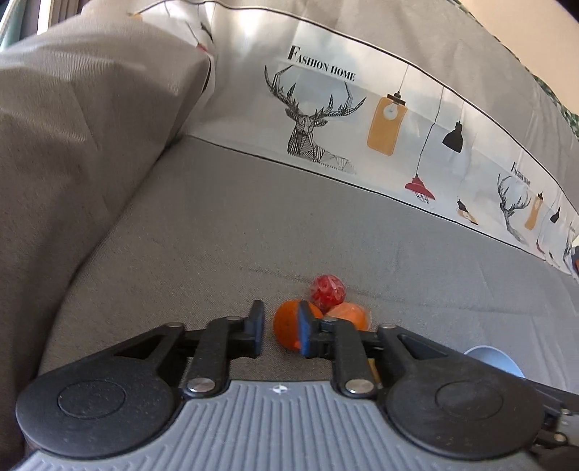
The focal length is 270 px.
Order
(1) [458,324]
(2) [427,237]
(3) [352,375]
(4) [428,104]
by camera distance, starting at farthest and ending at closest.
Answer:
(4) [428,104], (2) [427,237], (1) [458,324], (3) [352,375]

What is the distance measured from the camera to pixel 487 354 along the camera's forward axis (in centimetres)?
21.9

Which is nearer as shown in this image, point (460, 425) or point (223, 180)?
point (460, 425)

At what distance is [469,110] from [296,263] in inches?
20.81

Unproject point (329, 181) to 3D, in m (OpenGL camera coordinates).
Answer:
(0.070, 0.091, -0.396)

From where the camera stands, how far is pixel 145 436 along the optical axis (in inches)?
1.55

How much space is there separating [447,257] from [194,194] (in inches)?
14.38

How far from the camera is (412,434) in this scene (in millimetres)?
41

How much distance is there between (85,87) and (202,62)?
16.6cm

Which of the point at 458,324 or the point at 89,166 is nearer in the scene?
the point at 89,166

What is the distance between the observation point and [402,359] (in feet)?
0.23

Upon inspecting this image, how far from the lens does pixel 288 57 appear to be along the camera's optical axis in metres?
0.39

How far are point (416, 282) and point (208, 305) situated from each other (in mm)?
242

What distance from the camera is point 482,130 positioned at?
17.83 inches

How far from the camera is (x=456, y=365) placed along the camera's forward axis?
0.201ft

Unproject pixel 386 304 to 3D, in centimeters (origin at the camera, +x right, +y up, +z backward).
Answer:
(10.9, -6.5, -26.2)

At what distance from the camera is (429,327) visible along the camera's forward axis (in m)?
0.26

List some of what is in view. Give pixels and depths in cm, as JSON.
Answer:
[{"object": "orange fruit", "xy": [285, 326], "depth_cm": 18.5}]
